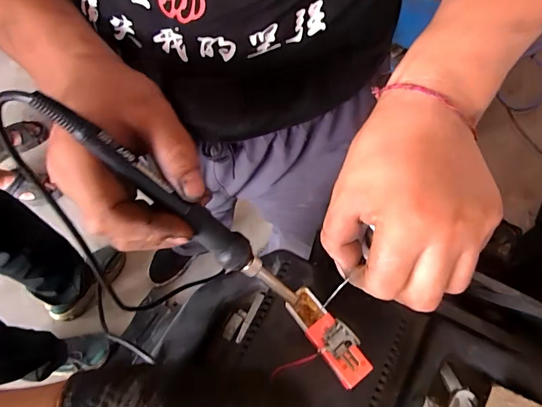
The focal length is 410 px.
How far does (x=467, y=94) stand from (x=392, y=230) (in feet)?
0.310

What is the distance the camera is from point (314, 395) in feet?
0.969

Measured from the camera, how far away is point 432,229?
0.698 ft

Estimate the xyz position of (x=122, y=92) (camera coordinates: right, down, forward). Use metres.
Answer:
(-0.086, -0.064, 0.236)

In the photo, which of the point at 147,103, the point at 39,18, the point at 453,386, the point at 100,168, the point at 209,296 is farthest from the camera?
the point at 209,296

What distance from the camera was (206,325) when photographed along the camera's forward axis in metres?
0.416

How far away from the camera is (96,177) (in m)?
0.209

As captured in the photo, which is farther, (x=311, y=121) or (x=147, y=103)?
(x=311, y=121)

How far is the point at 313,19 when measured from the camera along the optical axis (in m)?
0.286

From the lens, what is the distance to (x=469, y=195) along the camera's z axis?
0.730 ft

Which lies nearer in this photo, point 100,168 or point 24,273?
point 100,168

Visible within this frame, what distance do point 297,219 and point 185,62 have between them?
34.8cm

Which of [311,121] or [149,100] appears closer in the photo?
[149,100]

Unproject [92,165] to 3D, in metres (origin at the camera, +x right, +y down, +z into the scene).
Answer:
(-0.091, -0.019, 0.209)

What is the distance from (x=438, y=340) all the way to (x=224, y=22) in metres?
0.310

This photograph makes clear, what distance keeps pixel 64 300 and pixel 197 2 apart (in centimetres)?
109.4

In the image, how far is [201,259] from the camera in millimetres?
1301

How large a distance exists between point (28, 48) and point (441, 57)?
262 millimetres

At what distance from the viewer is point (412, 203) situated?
21.4 centimetres

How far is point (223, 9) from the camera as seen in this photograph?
0.254m

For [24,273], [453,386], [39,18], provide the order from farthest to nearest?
[24,273], [453,386], [39,18]

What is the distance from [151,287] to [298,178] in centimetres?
91.4

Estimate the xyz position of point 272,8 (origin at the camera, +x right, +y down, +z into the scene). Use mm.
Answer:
(1, -125, 263)
